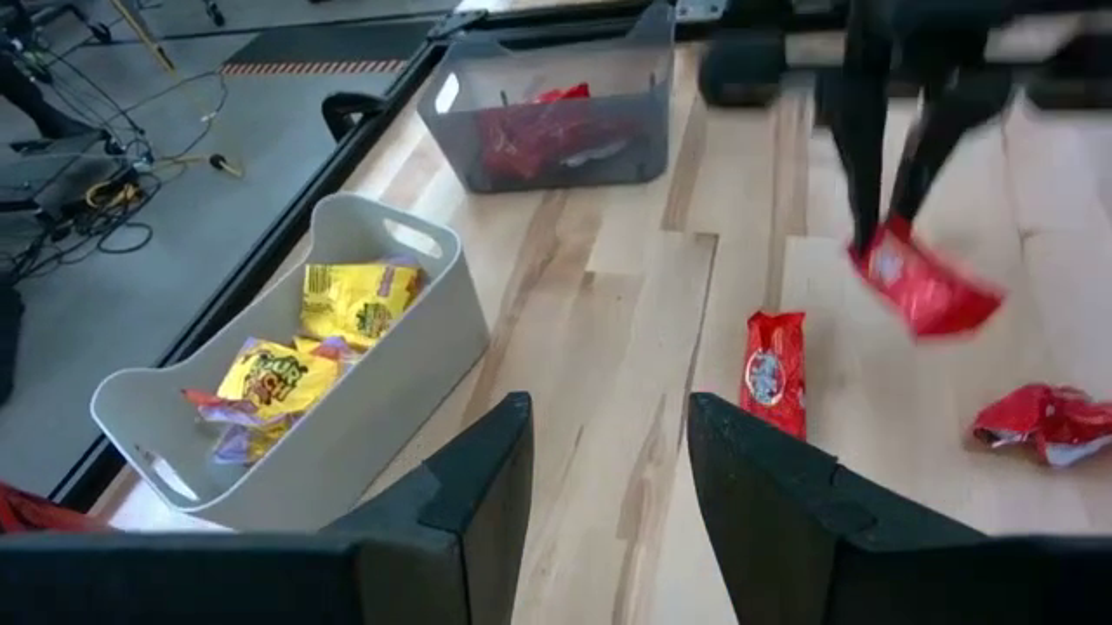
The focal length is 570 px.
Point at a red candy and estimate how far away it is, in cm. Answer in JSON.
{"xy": [1048, 417], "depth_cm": 24.9}
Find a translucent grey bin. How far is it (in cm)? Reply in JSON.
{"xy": [523, 141], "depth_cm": 43.0}
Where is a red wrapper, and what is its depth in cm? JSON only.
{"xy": [774, 388], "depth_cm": 29.5}
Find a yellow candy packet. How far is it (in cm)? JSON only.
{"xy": [357, 296], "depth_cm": 36.8}
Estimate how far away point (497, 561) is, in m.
0.07
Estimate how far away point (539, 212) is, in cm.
45.1
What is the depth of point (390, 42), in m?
2.99
